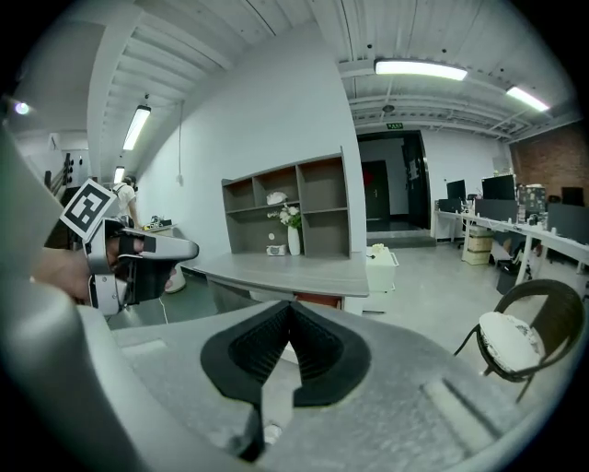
The nearer to the camera, of the desk at [285, 270] and the spot at [382, 177], is the desk at [285, 270].
The nearer to the camera, of the spot at [371, 256] and the spot at [331, 157], is the spot at [331, 157].
The nearer to the camera, of the spot at [245, 186] and the spot at [415, 283], is the spot at [245, 186].
The distance of the desk at [285, 270] from the spot at [245, 186] is about 724 mm.
As the crow flies, the spot at [186, 300] to the spot at [331, 157] is 1703 mm.
The distance from the camera to the spot at [186, 300] is 1112 mm.
A string stretched from the spot at [367, 308] to the spot at [371, 256] would measure 490 mm.
The spot at [382, 177] and the spot at [415, 283] are 3219 mm apart.
